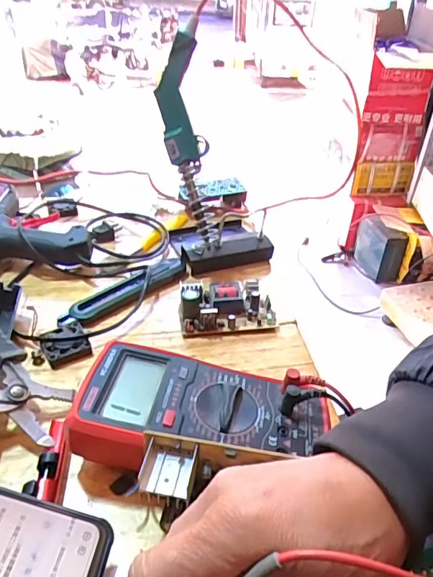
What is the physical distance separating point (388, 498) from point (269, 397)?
0.463 feet

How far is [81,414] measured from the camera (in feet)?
1.02

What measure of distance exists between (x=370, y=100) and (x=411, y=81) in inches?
5.25

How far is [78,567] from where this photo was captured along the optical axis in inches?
10.03

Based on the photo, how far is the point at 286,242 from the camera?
1.71 metres

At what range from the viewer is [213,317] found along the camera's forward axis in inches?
18.20

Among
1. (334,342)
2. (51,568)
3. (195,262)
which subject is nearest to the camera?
(51,568)

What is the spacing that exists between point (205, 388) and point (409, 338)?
1087mm

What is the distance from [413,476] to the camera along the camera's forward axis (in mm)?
222

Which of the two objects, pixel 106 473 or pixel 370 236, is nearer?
pixel 106 473

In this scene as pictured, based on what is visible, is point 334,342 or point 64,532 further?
point 334,342

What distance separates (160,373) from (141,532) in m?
0.11

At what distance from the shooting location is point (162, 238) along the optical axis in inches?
23.50

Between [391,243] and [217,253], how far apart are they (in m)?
1.05

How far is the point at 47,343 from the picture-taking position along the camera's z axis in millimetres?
429

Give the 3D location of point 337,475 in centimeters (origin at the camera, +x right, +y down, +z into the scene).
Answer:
(5.8, 9.0, 22.2)

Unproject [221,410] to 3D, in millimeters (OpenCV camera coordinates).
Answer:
(3, 87, 329)

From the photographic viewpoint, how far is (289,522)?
7.69 inches

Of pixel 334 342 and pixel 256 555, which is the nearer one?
pixel 256 555

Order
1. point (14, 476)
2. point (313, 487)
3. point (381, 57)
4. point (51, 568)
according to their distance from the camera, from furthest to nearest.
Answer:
point (381, 57), point (14, 476), point (51, 568), point (313, 487)

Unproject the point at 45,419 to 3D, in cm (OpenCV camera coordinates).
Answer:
(-13.8, 10.6, 37.4)

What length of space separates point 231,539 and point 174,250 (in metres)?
0.43

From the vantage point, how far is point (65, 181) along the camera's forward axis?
125.7 cm
